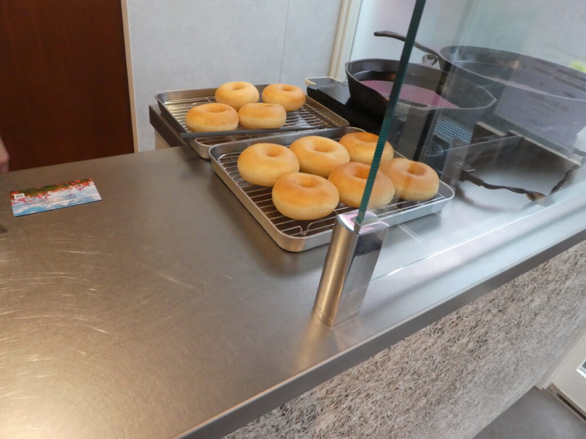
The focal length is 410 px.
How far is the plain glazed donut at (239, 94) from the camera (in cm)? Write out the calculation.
Edges: (214, 95), (259, 95)
True span ≈ 8.4 cm
Apparent span = 259 − 214 = 45 px
Distance from the camera = focal length × true span / apparent span = 410 × 8.4 / 45 = 76.5 cm
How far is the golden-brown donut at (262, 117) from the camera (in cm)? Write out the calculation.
Edges: (238, 116), (286, 116)
True span ≈ 8.3 cm
Apparent span = 286 − 238 = 48 px
Distance from the camera = focal length × true span / apparent span = 410 × 8.3 / 48 = 70.9 cm
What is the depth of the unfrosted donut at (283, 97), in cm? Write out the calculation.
Edges: (264, 87), (304, 103)
True span ≈ 8.4 cm
Apparent span = √((304 − 264)² + (103 − 87)²) = 43 px
Distance from the camera = focal length × true span / apparent span = 410 × 8.4 / 43 = 80.1 cm
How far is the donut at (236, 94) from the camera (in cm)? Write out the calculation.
Edges: (214, 96), (259, 96)
True span ≈ 8.4 cm
Apparent span = 259 − 214 = 45 px
Distance from the camera = focal length × true span / apparent span = 410 × 8.4 / 45 = 76.5 cm
